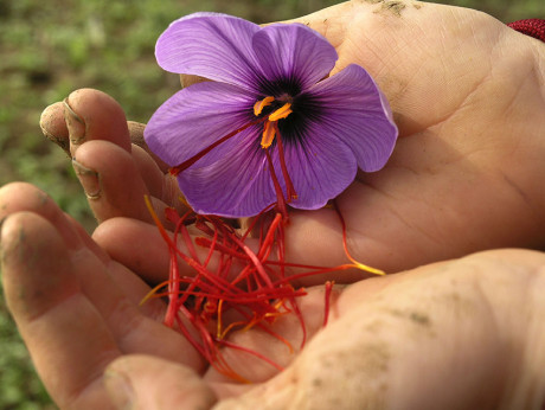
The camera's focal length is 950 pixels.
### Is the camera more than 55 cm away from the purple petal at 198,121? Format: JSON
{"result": false}

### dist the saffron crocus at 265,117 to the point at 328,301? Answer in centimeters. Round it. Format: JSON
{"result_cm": 5}

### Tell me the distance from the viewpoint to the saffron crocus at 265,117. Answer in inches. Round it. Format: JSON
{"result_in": 9}

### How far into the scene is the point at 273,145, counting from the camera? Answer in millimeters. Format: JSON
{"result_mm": 233}

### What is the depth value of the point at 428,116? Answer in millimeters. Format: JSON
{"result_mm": 229}

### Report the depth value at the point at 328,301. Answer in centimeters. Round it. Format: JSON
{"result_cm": 21}

